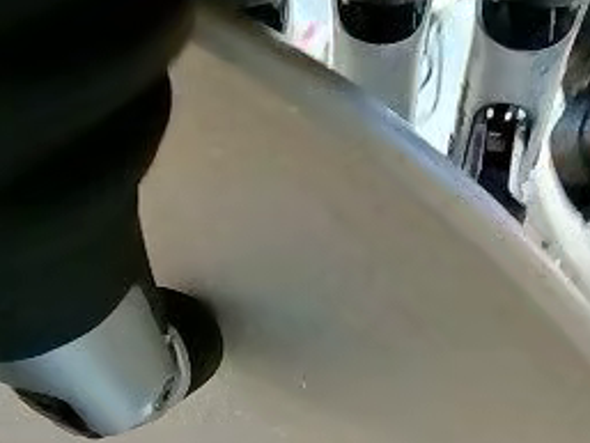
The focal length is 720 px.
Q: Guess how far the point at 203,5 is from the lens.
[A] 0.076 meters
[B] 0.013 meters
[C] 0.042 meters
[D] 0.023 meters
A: A
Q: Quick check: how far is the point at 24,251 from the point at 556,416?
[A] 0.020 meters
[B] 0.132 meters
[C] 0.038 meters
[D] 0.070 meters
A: D
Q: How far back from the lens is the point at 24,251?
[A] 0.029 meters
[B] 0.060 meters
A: B
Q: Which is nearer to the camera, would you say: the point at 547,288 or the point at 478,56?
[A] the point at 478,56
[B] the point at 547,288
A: B
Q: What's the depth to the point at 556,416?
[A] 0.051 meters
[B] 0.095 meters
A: B
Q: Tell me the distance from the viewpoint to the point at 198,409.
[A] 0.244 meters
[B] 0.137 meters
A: B
